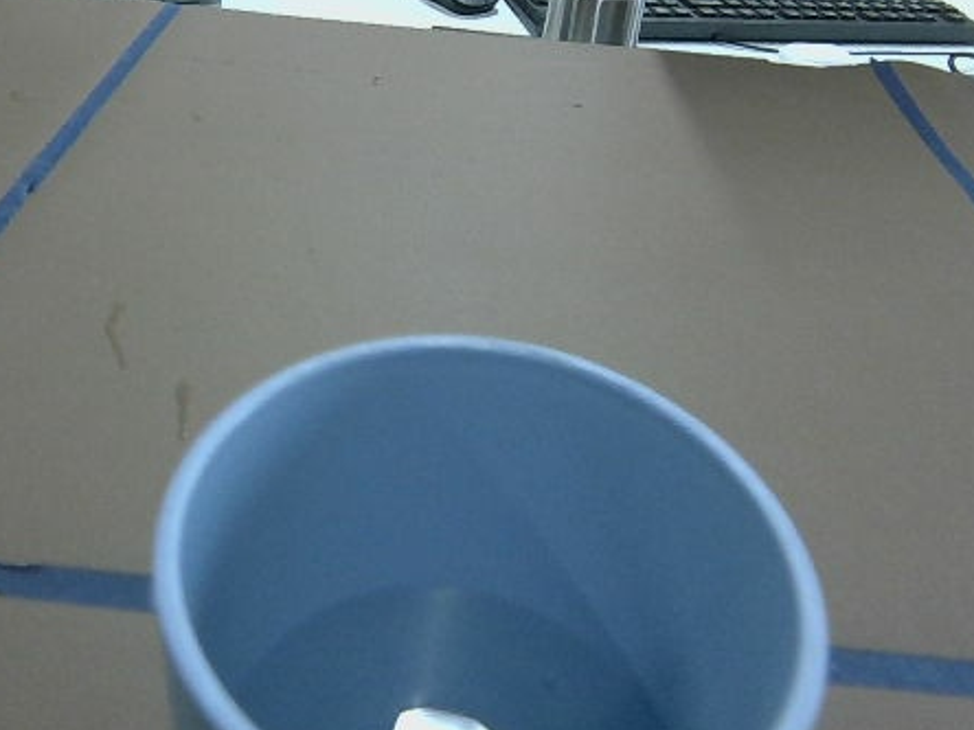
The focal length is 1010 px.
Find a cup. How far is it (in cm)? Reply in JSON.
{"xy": [448, 553], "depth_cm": 17.2}
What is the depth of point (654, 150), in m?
0.47
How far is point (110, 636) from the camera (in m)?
0.23
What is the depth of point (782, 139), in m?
0.49
